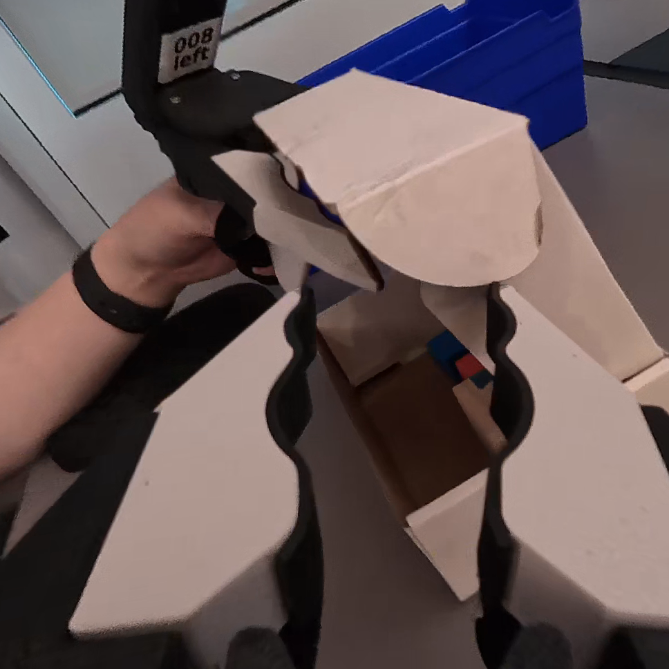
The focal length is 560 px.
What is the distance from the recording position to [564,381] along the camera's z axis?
94 mm

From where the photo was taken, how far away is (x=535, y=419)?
8.7cm

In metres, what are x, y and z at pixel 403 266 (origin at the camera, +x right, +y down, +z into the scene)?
(0.019, -0.017, 0.142)

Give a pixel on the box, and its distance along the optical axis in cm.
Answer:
[598, 269], 15.7 cm

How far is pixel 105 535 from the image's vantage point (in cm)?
7.6

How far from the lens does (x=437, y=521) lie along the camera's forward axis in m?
0.179

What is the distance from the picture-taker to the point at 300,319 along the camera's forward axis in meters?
0.122

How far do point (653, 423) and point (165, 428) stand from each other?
0.078m

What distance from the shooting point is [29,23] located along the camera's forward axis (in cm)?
257.7

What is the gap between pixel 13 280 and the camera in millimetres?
2562

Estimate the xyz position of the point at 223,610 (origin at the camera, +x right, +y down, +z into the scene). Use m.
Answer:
(-0.012, 0.032, 0.067)

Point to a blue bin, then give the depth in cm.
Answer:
(505, 61), 39.5 cm

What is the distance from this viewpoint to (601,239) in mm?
323
